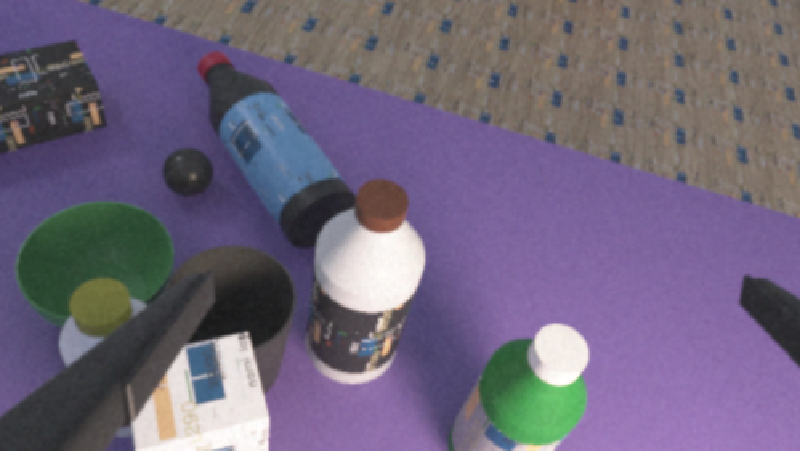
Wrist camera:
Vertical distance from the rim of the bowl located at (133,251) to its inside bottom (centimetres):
4.4cm
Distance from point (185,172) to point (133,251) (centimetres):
7.2cm
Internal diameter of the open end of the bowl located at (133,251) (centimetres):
9.6cm
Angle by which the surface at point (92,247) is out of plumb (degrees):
41°
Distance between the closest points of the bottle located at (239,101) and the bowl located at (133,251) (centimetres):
8.0cm
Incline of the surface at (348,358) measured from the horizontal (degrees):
90°
